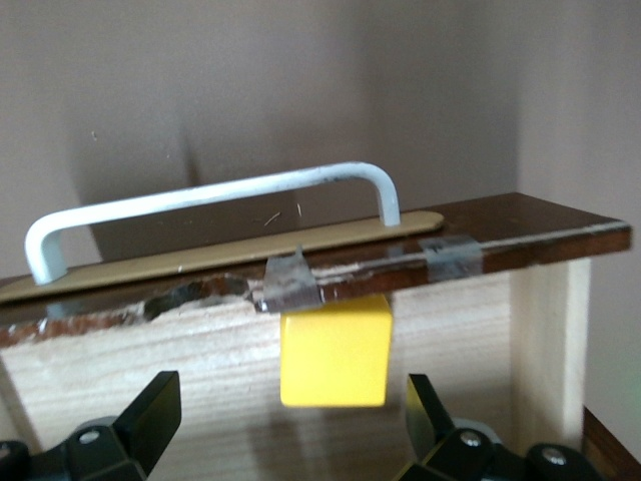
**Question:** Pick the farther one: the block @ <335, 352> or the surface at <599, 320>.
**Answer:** the surface at <599, 320>

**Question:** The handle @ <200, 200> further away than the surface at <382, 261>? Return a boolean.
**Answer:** true

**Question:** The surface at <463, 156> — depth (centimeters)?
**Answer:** 31.5 cm

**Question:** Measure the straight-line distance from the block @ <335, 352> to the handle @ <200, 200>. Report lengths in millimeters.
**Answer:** 87 mm

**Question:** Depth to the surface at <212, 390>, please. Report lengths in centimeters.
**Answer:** 23.2 cm

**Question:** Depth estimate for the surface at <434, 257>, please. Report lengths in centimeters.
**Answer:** 13.8 cm

